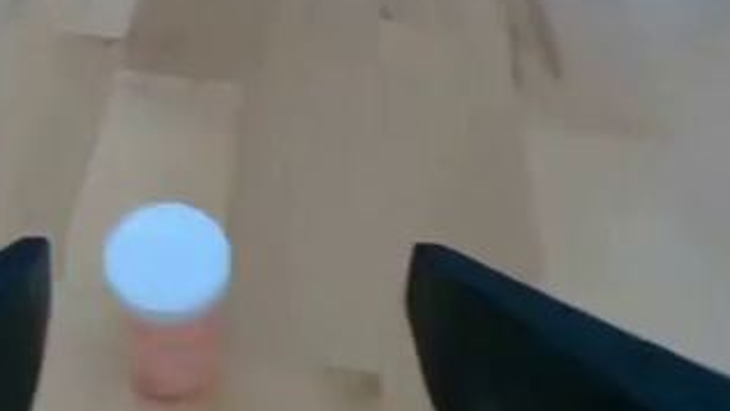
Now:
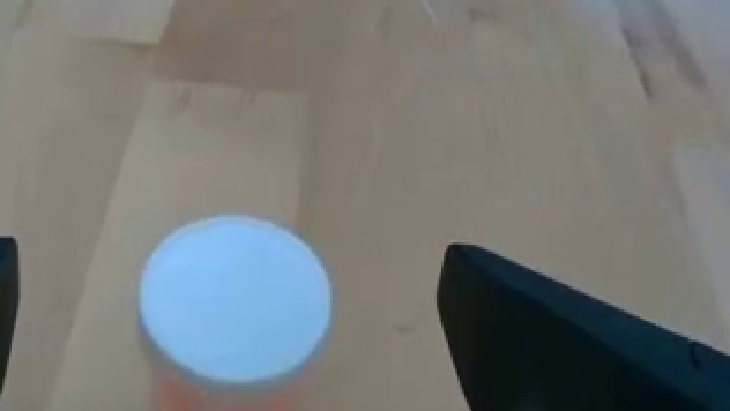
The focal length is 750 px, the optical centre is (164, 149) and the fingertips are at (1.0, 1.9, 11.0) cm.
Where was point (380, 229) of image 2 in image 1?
[292, 198]
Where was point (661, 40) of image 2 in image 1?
[534, 34]
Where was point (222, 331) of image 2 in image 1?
[161, 284]
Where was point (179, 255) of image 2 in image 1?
[134, 229]
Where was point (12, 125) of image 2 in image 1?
[6, 113]
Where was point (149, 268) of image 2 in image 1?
[110, 244]
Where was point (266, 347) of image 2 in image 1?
[189, 294]
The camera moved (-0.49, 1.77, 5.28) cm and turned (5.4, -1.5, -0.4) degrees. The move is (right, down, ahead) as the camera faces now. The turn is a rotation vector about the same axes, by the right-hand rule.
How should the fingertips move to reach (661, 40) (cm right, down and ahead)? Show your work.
Same point in image 1: (534, 34)
Lens distortion: small
Corrected for the turn = (534, 34) rotated by (-5.4, 1.5, 0.4) degrees = (556, 107)
Parallax in x = 556 − 661 = -105 px
Pixels from centre = 556 − 164 = 392 px
Depth = (focal length × move right − pixels from centre × move ahead) ÷ parallax = (750 × (-0.49) − 392 × 5.28) ÷ (-105) = (-367.5 − 2069.76) ÷ (-105) = -2437.26 ÷ (-105) = 23.2 cm
Right of the camera ≈ 15.6 cm
Down from the camera ≈ -3.4 cm
From the fingertips = (right, down, depth) − fingertips = (15.6, -3.4, 23.2) − (1.0, 1.9, 11.0) = (14.6, -5.3, 12.2) cm
Is that point where the fingertips would close? no
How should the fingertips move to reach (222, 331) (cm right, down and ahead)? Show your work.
Same point in image 1: (161, 284)
Lens distortion: small
Corrected for the turn = (161, 284) rotated by (-5.4, 1.5, 0.4) degrees = (180, 359)
Parallax in x = 180 − 222 = -42 px
Pixels from centre = 180 − 164 = 16 px
Depth = (focal length × move right − pixels from centre × move ahead) ÷ parallax = (750 × (-0.49) − 16 × 5.28) ÷ (-42) = (-367.5 − 84.48) ÷ (-42) = -451.98 ÷ (-42) = 10.8 cm
Right of the camera = (x − centre x) × depth ÷ focal length = (222 − 164) × 10.8 ÷ 750 = 0.8 cm
Down from the camera = (y − centre y) × depth ÷ focal length = (331 − 149) × 10.8 ÷ 750 = 2.6 cm
From the fingertips = (right, down, depth) − fingertips = (0.8, 2.6, 10.8) − (1.0, 1.9, 11.0) = (-0.2, 0.7, -0.2) cm
Is that point where the fingertips would close? yes
